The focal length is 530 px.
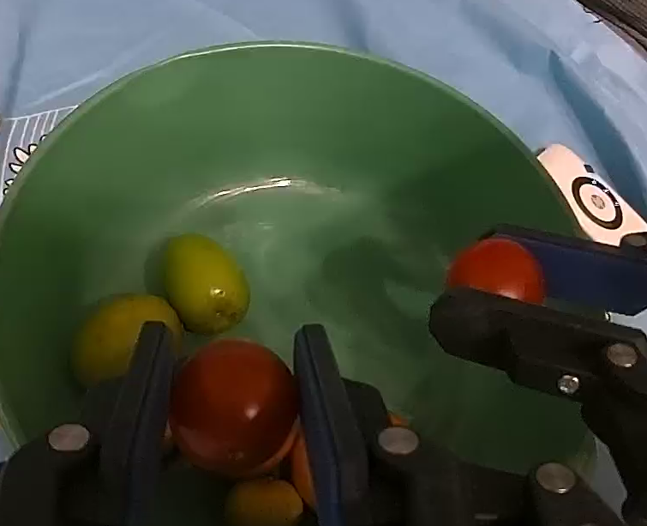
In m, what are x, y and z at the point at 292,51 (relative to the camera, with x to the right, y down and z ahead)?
(-0.011, -0.088, 0.207)

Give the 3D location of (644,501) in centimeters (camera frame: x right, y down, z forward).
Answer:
(5.9, 4.4, 7.5)

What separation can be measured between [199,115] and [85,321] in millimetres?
97

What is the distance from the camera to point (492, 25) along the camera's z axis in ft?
1.294

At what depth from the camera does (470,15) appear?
15.93 inches

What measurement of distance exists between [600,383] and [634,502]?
0.088 ft

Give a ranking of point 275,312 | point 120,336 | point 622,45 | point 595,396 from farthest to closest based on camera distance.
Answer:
point 622,45, point 275,312, point 120,336, point 595,396

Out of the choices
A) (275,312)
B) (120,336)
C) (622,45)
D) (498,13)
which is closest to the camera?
(120,336)

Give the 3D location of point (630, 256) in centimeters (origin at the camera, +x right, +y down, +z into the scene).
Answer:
(8.6, 0.1, 12.8)

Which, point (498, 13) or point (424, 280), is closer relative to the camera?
point (424, 280)

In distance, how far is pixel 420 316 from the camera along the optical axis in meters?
0.235

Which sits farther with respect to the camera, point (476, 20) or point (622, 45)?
point (622, 45)

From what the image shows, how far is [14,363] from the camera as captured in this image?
0.133 metres

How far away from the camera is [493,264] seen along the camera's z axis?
13.1cm

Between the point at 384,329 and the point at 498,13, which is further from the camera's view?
the point at 498,13

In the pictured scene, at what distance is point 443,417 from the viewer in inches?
8.28

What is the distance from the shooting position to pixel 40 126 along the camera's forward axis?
9.92 inches

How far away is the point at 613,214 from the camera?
296mm

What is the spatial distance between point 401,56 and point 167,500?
0.320 m

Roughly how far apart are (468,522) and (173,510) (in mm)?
120

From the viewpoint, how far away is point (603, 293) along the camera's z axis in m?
0.135

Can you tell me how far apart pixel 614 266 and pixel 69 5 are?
363mm

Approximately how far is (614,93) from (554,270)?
0.344m
